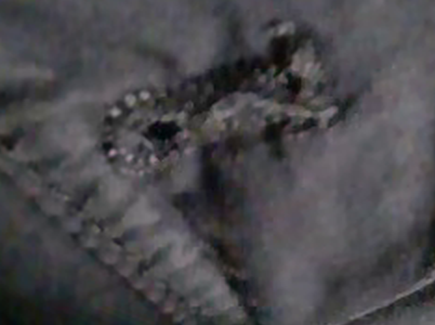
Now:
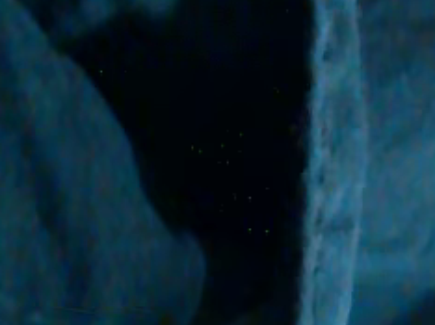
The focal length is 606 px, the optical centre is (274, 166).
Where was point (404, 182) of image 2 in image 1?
out of view
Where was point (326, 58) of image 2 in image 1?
out of view
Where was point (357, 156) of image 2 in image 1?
out of view
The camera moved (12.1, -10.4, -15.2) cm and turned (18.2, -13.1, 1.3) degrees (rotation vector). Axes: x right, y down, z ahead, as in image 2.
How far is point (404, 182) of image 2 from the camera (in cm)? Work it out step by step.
Same point in image 1: out of view, so can't triangulate
Estimated depth ~ 21.1 cm
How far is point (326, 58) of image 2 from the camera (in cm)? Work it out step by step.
Same point in image 1: out of view, so can't triangulate
Estimated depth ~ 19.7 cm
